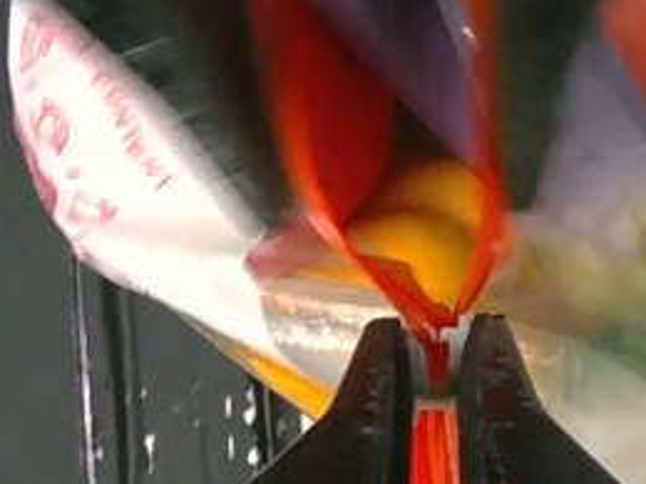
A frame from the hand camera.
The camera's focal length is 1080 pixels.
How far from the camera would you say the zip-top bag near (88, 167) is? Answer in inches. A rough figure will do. 7 in.
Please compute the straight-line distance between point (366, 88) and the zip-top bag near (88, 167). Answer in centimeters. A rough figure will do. 5 cm.
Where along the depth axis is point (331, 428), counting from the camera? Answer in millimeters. 103 mm.
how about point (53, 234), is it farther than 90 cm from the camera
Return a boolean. False
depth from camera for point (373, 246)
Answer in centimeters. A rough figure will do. 17 cm.
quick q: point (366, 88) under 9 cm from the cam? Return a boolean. False
